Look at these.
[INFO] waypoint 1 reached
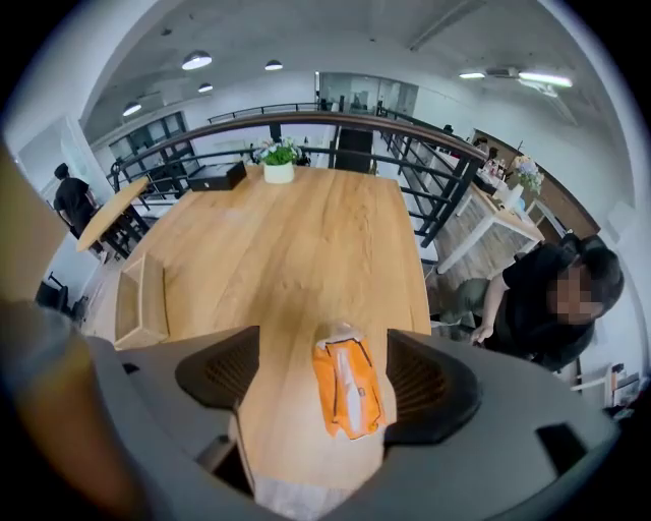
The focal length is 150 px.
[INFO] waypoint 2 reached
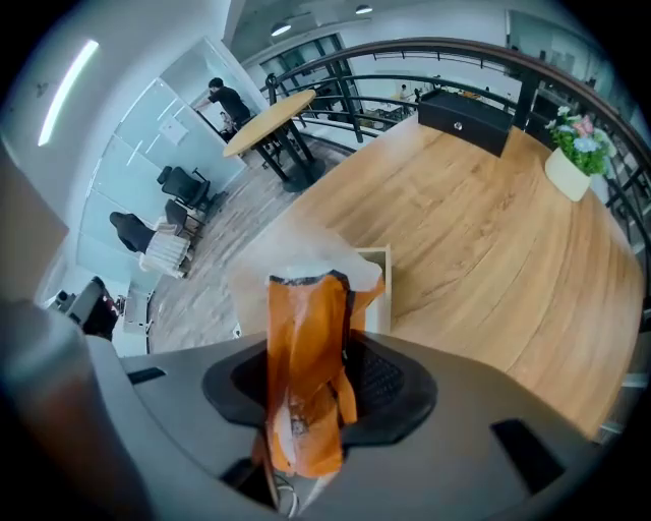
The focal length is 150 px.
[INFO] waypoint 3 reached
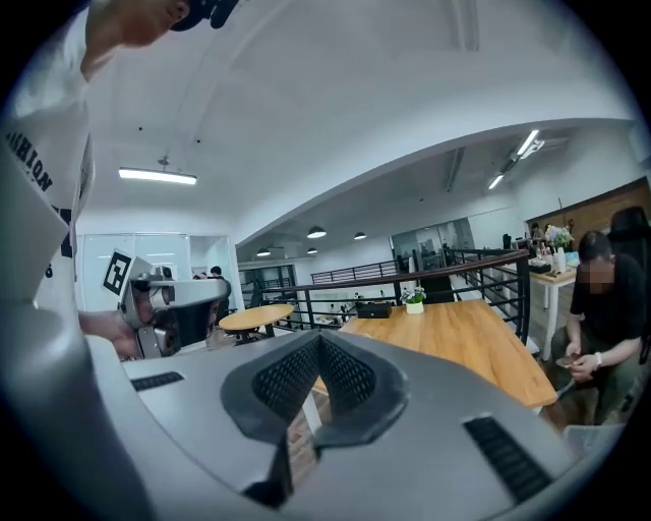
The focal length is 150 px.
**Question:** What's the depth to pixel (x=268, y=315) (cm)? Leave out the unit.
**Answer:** 174.5

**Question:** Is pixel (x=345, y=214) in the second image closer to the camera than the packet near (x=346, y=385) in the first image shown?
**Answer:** no

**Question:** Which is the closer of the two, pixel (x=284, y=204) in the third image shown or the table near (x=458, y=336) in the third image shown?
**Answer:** table near (x=458, y=336) in the third image shown

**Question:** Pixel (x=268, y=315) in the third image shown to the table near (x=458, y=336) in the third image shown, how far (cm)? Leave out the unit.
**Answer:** 181.2

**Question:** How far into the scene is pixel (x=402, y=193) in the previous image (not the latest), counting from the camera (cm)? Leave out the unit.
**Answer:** 27.4

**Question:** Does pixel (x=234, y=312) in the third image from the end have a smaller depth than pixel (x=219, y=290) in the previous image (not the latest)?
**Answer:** yes

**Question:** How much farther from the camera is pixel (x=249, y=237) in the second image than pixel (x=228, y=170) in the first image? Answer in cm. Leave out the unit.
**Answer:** 117.3

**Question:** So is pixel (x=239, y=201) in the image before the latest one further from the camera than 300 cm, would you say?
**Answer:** no

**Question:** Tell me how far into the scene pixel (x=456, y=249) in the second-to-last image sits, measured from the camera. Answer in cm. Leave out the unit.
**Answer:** 20.2

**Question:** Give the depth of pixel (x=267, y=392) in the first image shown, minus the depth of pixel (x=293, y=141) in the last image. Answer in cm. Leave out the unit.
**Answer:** -203.9

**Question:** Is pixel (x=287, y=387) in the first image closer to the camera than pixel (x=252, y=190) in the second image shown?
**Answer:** yes

